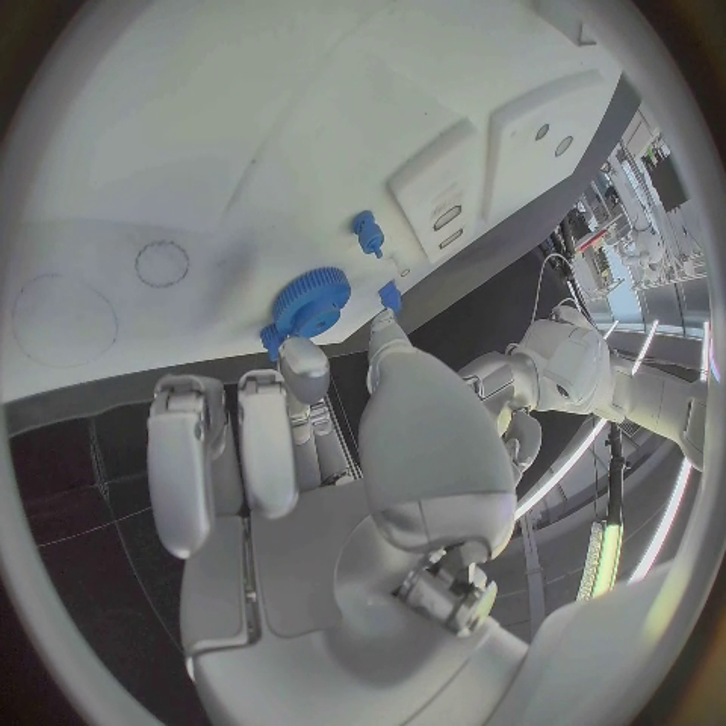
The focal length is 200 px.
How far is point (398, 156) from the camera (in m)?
0.078
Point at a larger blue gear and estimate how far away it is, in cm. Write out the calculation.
Position in the image: (313, 301)
Edge pixels: (276, 321), (348, 286)
Size in pixels = √((348 - 276)² + (321 - 286)²) = 80 px
Physical size ≈ 5.7 cm
Depth = focal length × physical size / size in pixels = 200 × 5.7 / 80 = 14.2 cm
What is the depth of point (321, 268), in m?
0.134
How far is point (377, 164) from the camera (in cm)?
7.8
